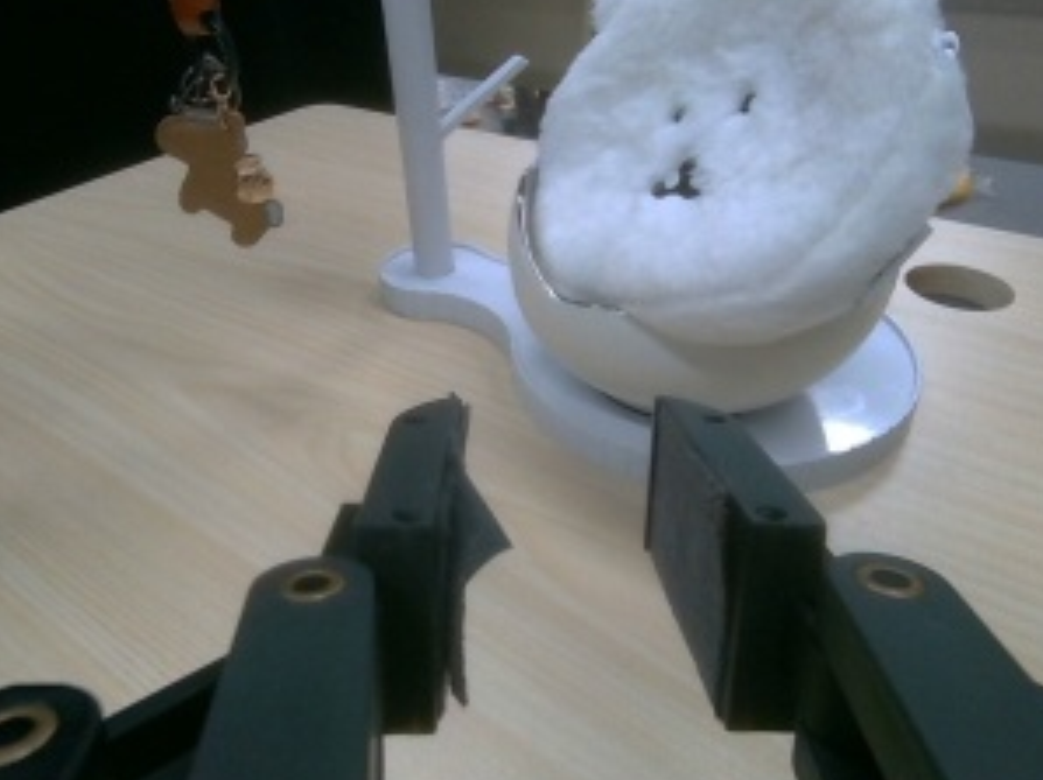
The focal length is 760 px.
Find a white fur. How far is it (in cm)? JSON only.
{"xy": [740, 264], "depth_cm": 19.7}
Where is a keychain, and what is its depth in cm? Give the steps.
Location: (204, 127)
Opposite edges: (155, 134), (236, 109)
Apparent size = sqrt((236 - 155)^2 + (134 - 109)^2) = 85 px
Actual size ≈ 3.3 cm
Distance from the camera = focal length * actual size / apparent size = 760 * 3.3 / 85 = 29.5 cm
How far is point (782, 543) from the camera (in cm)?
7.2
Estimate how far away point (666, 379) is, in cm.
24.4
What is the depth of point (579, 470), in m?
0.285
